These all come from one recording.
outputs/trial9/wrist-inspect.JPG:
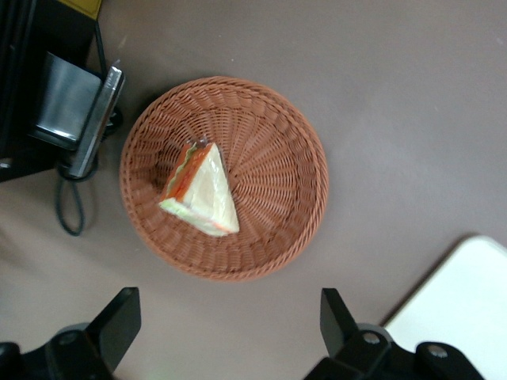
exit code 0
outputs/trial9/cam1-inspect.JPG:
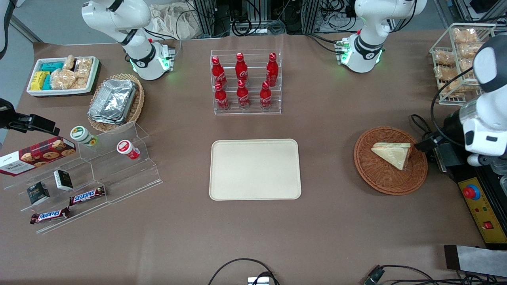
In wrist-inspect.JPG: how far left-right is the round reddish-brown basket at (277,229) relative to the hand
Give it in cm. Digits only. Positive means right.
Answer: +4.9
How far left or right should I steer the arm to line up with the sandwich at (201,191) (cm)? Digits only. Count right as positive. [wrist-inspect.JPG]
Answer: -5.4
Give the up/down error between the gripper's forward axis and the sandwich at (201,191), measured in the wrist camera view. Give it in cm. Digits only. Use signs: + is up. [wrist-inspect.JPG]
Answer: +1.9
